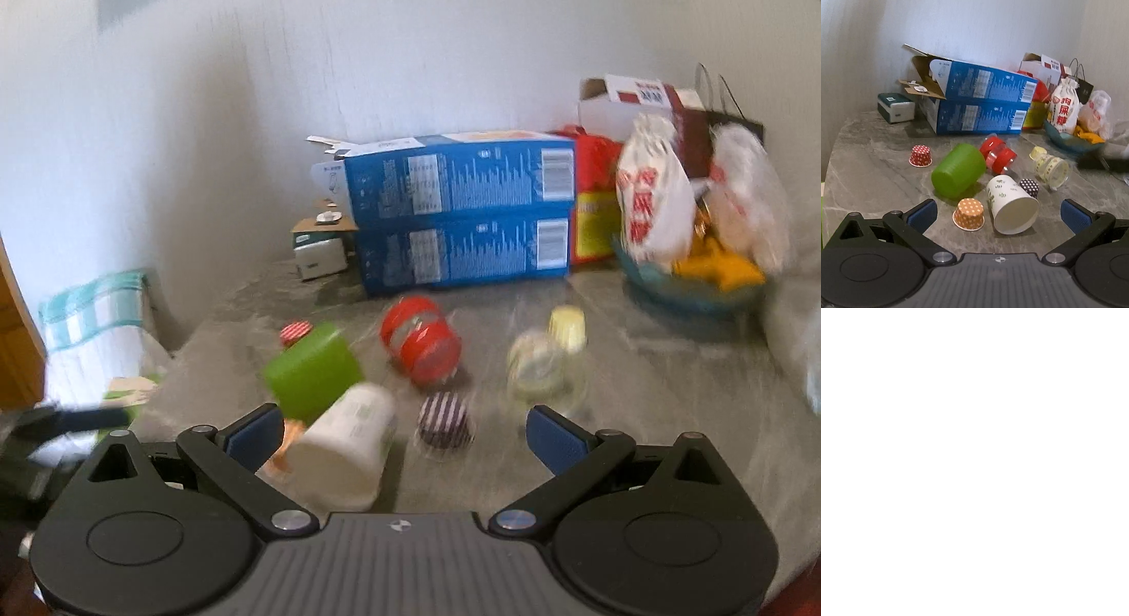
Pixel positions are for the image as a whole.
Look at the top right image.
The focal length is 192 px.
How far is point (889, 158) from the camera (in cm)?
36.2
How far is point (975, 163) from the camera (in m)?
0.325
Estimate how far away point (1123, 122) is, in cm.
64.7
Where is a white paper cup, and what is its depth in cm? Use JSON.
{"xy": [1011, 204], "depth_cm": 25.0}
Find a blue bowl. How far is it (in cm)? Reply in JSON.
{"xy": [1071, 139], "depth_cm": 58.6}
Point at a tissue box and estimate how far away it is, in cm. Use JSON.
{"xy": [895, 107], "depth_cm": 49.4}
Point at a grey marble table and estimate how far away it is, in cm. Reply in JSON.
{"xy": [870, 159], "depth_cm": 33.8}
